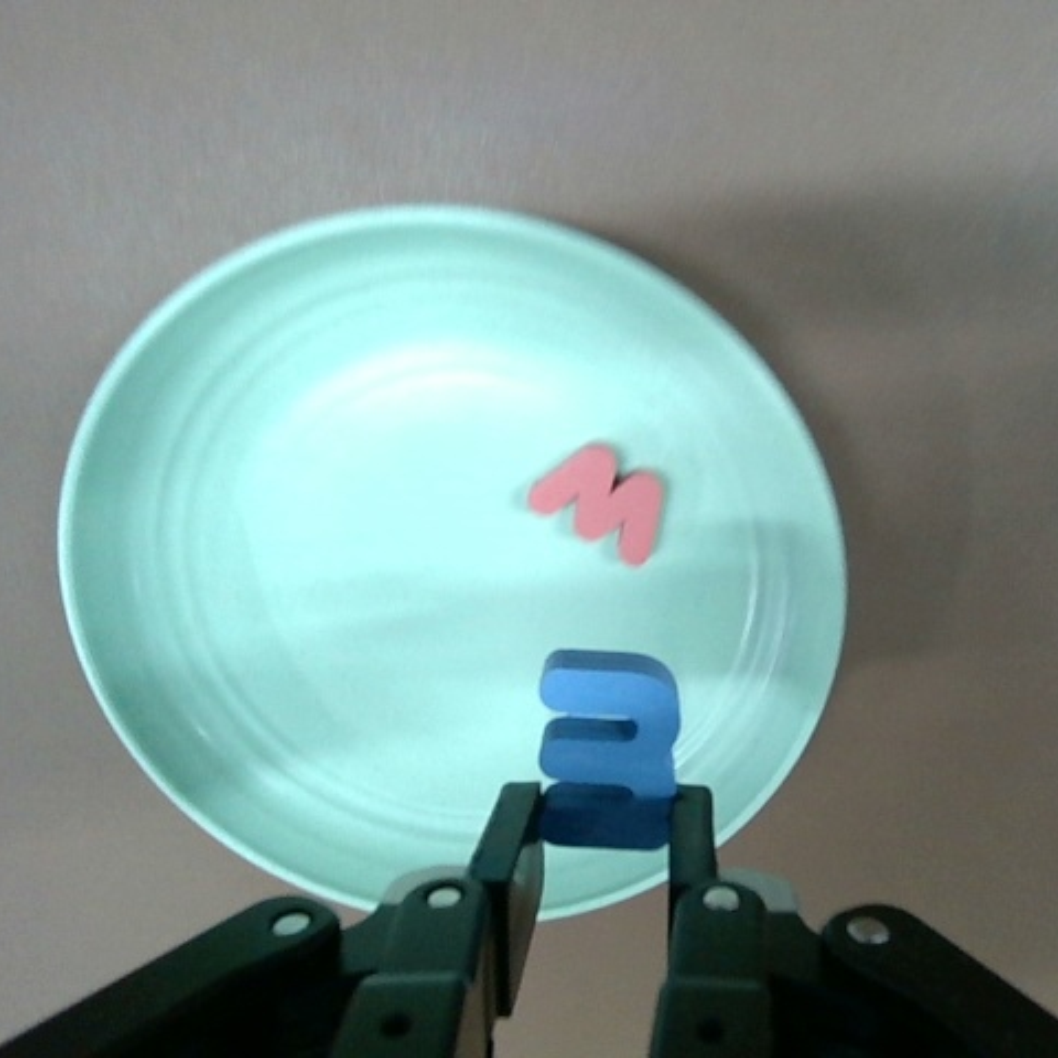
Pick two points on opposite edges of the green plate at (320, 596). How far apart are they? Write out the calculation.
Real size ≈ 19.3 cm
Edges: (66, 614), (822, 473)
Size in pixels = √((822 − 66)² + (614 − 473)²) = 769 px
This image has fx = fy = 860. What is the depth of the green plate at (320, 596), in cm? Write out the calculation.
Distance = focal length × real size ÷ size in pixels = 860 × 19.3 ÷ 769 = 21.6 cm
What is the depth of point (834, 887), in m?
0.283
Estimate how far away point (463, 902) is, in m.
0.121
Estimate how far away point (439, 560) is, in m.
0.236
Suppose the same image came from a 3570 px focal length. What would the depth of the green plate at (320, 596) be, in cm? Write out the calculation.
Distance = focal length × real size ÷ size in pixels = 3570 × 19.3 ÷ 769 = 89.6 cm
